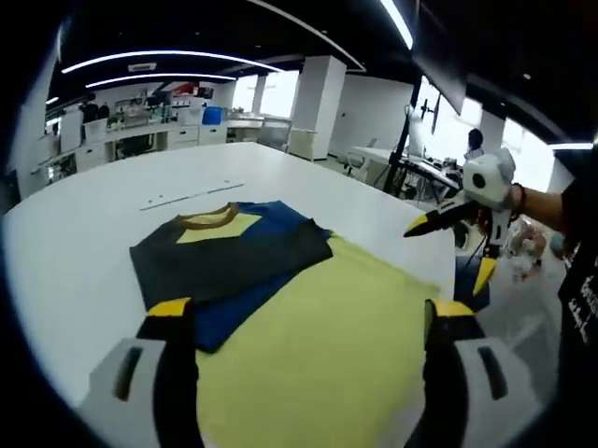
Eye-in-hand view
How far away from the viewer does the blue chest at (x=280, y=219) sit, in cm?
38.8 centimetres

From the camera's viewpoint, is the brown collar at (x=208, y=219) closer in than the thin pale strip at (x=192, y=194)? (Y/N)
Y

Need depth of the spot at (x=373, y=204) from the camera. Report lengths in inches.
23.2 inches

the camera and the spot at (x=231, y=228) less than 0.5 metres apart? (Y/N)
Y

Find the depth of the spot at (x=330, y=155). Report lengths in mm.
5324 millimetres

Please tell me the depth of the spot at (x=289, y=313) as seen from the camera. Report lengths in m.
0.217 metres

